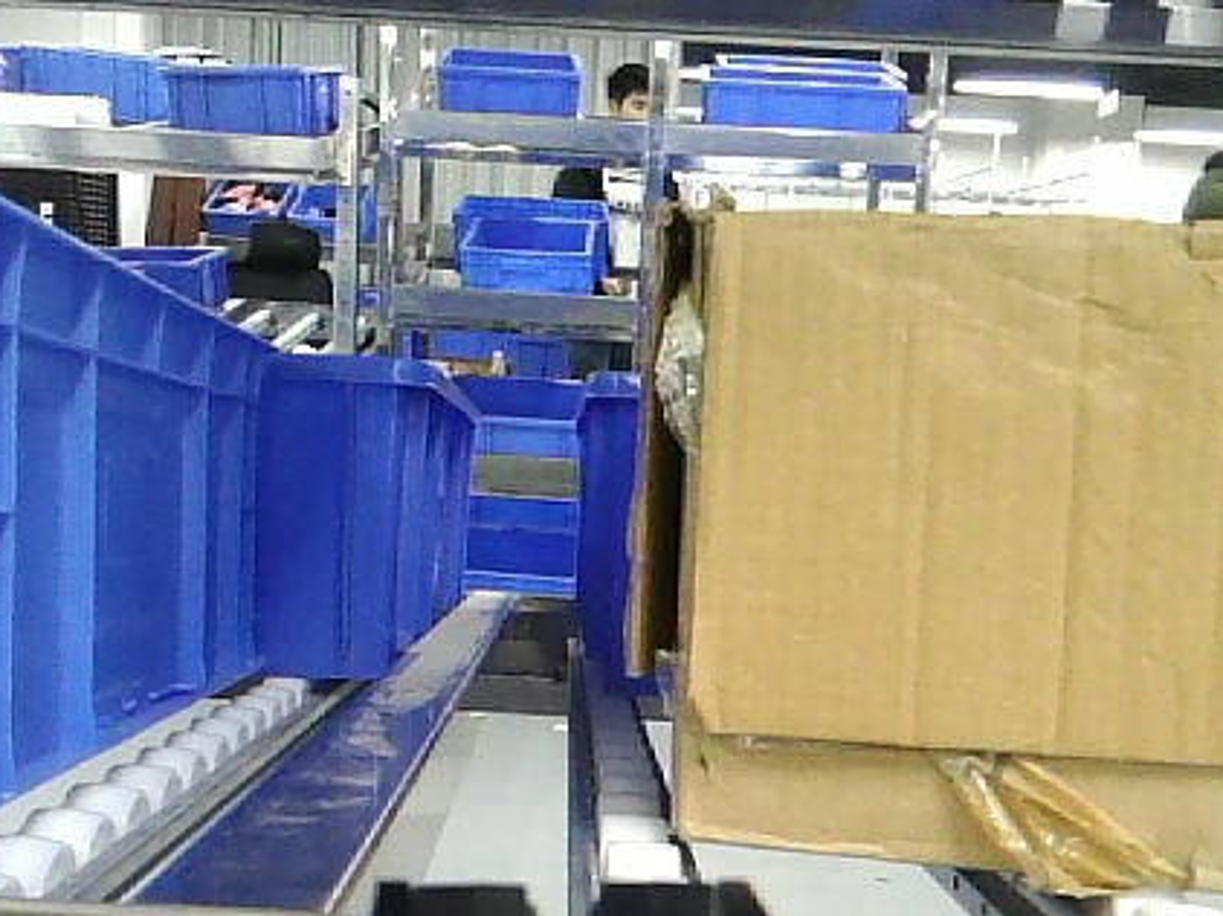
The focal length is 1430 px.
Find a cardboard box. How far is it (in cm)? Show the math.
Pixel: (1088, 520)
Opposite edges: (1060, 218), (1060, 885)
Span in pixels = 885 - 218 = 667 px
Real span: about 18.9 cm
Depth = focal length * real span / span in pixels = 1430 * 18.9 / 667 = 40.5 cm
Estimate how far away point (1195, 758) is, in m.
0.408
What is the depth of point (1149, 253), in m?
0.408
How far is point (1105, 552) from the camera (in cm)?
41.0
